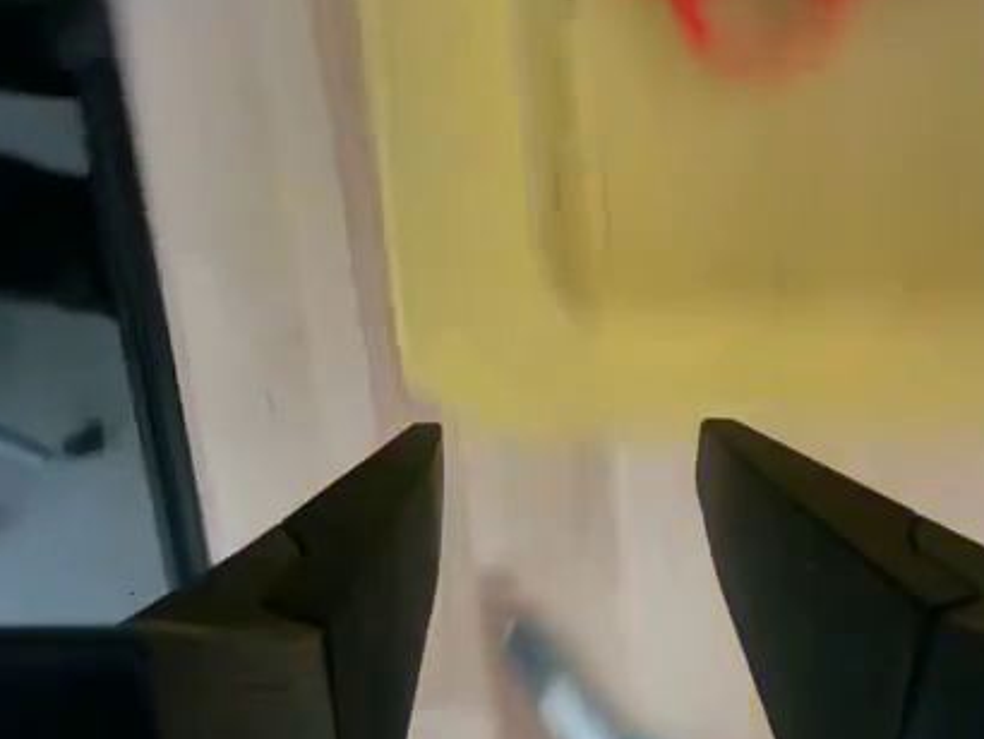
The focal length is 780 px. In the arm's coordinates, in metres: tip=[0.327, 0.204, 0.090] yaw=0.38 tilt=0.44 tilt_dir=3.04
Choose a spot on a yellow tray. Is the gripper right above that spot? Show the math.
Yellow tray: at (946, 226)
Going straight down, the gripper lands at: (700, 350)
Error right in the image ≈ 0.054 m
Error up in the image ≈ 0.032 m
Image right, in the arm's axes = (cos(yaw), sin(yaw)) = (cos(0.38), sin(0.38)) = (0.929, 0.371)
Image up, in the arm's axes = (-sin(yaw), cos(yaw)) = (-0.371, 0.929)
Move = error right × image right + error up × image up = 0.054 × (0.929, 0.371) + 0.032 × (-0.371, 0.929) = (0.038, 0.050) m
Target = tip + move = (0.327, 0.204) + (0.038, 0.050) = (0.365, 0.254) m
Length of the move = √(0.038² + 0.050²) = 0.063 m
Lined up (within 0.02 m)? 0.063 ≥ 0.02, so no
